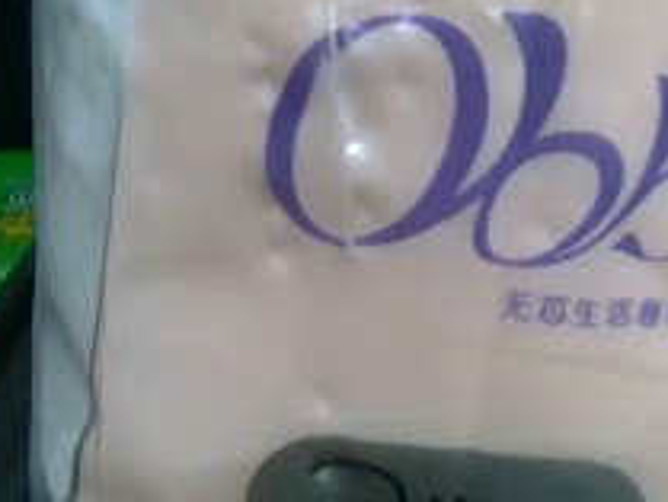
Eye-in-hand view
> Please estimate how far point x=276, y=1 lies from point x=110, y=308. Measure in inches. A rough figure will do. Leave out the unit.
1
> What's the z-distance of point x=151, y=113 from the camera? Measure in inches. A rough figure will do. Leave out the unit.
3
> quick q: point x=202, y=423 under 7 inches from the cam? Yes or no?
Yes
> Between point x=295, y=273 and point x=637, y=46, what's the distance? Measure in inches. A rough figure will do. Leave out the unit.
1
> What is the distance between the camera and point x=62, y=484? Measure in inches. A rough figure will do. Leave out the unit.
3
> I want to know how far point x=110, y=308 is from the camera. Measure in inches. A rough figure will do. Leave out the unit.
3
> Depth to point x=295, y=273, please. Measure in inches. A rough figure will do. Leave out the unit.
3
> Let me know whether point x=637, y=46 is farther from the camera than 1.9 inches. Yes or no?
Yes
